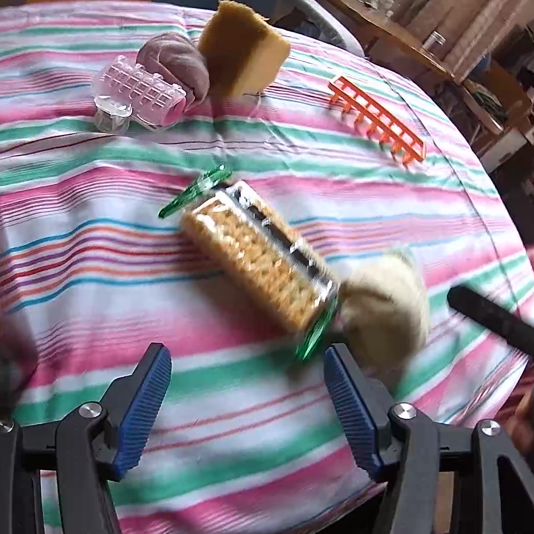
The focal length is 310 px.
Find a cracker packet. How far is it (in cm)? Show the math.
Pixel: (226, 220)
Endpoints: (190, 185), (328, 325)
Apparent span = √((328 − 190)² + (325 − 185)²) = 197 px
True span ≈ 10.6 cm
Depth = focal length × true span / apparent span = 310 × 10.6 / 197 = 16.7 cm
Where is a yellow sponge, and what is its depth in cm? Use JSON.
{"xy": [243, 52], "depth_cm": 20.4}
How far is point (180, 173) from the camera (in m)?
0.19
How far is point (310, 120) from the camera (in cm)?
28.2
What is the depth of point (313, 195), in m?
0.22
